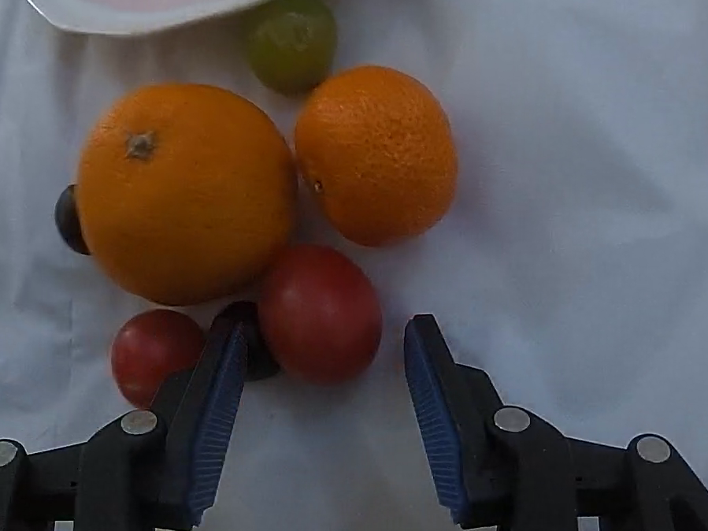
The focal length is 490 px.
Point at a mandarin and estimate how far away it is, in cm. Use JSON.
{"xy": [377, 154], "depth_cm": 10.7}
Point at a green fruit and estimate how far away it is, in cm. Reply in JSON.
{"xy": [292, 42], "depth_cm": 13.6}
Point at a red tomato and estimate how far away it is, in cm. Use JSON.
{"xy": [320, 314], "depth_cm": 11.2}
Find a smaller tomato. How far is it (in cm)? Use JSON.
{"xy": [153, 354], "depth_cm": 12.4}
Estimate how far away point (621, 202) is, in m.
0.111
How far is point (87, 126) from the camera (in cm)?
16.6
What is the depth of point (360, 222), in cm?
11.5
